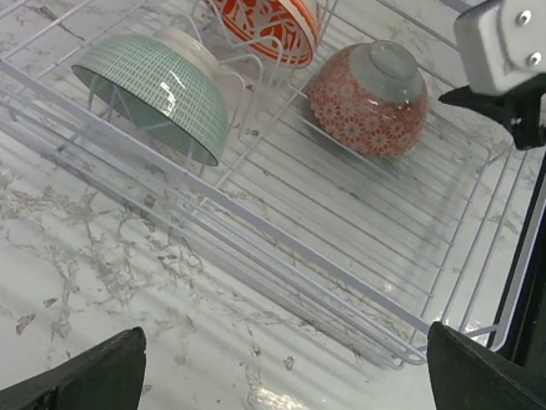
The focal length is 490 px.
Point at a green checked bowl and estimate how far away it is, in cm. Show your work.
Position in the image: (156, 83)
Opposite edges: (137, 125), (198, 41)
Span in pixels = sqrt((198 - 137)^2 + (125 - 41)^2) = 104 px
Physical span ≈ 6.7 cm
Depth = focal length * physical span / span in pixels = 490 * 6.7 / 104 = 31.6 cm
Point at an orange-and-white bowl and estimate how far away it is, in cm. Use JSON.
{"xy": [260, 6], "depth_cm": 41.1}
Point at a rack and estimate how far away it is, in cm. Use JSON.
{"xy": [376, 248], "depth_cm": 42.6}
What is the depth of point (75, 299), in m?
0.342
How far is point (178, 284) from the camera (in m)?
0.366
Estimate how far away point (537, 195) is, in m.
0.502
